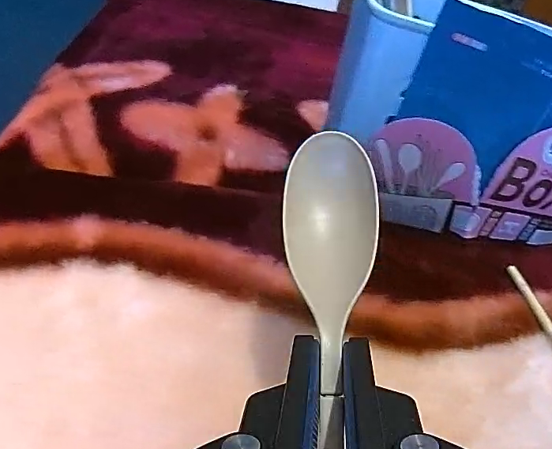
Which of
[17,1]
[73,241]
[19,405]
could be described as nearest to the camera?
[19,405]

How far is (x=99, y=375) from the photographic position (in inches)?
6.23

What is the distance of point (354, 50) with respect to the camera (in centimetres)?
21.2

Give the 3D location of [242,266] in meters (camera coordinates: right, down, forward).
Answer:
(-0.014, 0.017, 0.205)

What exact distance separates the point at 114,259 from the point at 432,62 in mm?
154

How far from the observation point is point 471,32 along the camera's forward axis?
173 millimetres

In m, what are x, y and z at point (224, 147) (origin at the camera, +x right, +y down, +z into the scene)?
(-0.030, -0.044, 0.279)

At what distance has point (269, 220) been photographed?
0.741ft

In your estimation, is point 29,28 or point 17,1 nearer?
point 17,1

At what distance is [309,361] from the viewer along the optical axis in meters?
0.106

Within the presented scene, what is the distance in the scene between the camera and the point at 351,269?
13.3cm

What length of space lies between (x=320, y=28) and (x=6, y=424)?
16.50 inches

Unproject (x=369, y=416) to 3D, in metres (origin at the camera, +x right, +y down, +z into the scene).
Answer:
(0.018, 0.037, 0.088)

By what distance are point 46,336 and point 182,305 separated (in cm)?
5.5

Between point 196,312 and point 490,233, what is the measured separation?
15.6 centimetres

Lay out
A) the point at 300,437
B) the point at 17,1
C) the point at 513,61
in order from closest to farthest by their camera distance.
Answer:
1. the point at 300,437
2. the point at 513,61
3. the point at 17,1

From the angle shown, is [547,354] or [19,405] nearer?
[19,405]

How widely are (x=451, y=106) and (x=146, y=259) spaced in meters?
0.144

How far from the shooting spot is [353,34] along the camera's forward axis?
0.700ft

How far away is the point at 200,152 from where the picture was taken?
27.6 cm

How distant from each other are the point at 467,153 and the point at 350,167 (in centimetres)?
8.4

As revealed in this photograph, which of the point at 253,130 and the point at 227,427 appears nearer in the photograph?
the point at 227,427

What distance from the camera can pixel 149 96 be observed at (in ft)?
0.953
